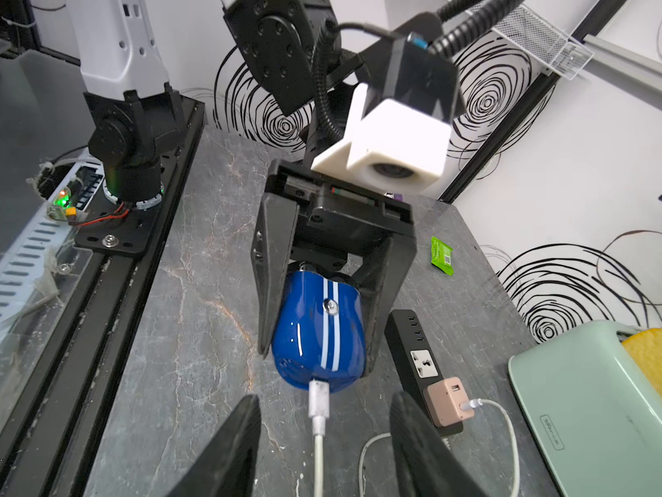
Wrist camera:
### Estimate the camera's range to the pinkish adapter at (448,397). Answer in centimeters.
The depth is 31.8 centimeters.

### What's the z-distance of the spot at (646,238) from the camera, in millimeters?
That's 490 millimeters.

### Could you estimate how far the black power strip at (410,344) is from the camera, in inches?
15.7 inches or so.

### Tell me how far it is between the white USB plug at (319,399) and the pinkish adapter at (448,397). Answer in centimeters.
About 24.6 centimeters, straight-line.

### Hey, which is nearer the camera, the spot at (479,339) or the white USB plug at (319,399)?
The white USB plug at (319,399).

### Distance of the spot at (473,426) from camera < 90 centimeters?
yes

